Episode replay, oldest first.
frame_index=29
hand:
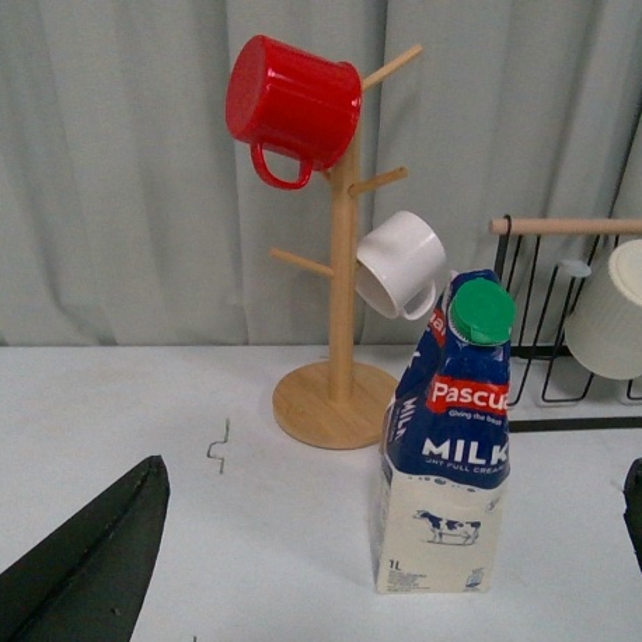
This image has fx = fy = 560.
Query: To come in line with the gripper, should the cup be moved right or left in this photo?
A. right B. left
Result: A
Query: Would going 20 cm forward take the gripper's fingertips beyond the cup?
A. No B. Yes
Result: A
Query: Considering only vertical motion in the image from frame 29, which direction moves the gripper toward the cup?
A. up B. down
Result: A
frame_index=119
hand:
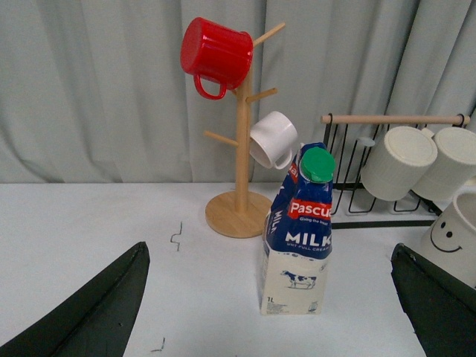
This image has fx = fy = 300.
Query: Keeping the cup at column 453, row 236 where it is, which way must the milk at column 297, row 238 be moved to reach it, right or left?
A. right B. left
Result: A
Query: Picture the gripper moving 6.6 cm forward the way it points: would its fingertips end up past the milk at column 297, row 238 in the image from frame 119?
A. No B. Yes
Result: A
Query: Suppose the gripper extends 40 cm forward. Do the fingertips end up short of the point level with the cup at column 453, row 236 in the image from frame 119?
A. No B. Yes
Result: A
